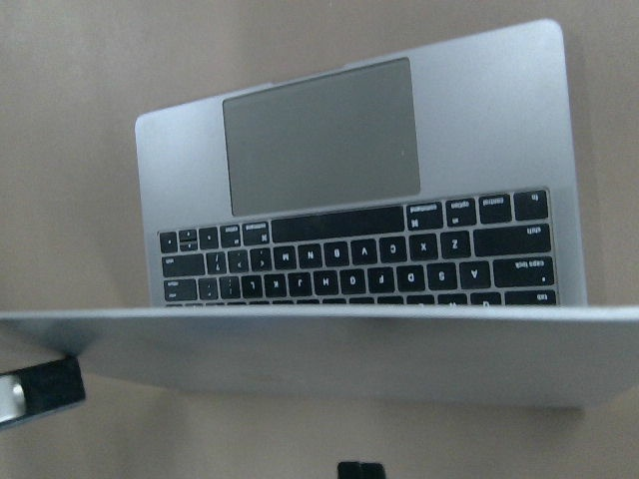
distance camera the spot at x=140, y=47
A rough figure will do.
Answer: About 37 cm from the camera.
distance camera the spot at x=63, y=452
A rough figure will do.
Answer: About 43 cm from the camera.
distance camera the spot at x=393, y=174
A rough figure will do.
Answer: About 29 cm from the camera.
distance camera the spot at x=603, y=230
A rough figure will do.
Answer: About 26 cm from the camera.
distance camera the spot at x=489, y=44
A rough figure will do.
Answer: About 27 cm from the camera.
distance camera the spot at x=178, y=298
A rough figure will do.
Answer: About 36 cm from the camera.
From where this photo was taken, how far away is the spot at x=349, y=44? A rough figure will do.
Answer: 31 cm from the camera.
